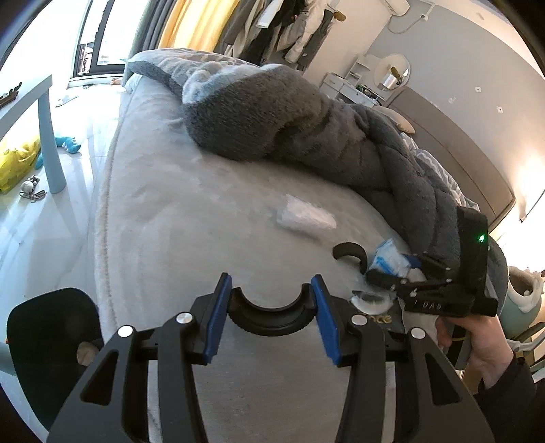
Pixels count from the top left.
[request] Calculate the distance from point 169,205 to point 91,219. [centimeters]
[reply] About 9.4 cm
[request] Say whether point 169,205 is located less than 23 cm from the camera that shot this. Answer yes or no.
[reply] Yes
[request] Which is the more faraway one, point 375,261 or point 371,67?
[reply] Point 371,67
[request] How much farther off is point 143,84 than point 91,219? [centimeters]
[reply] About 20.0 cm
